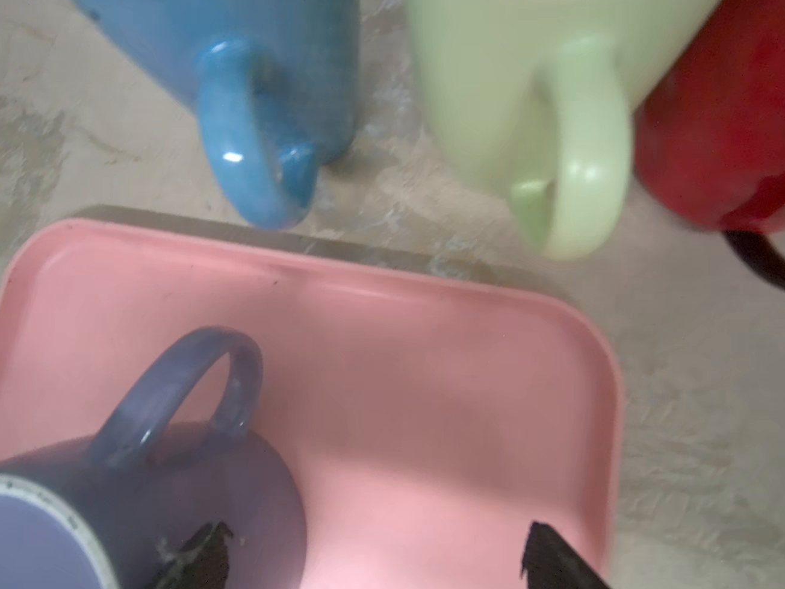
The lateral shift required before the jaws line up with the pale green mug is 3.6 centimetres to the right.
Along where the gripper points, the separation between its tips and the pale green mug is 3.9 centimetres.
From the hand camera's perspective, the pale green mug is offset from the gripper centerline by 9.7 centimetres up.
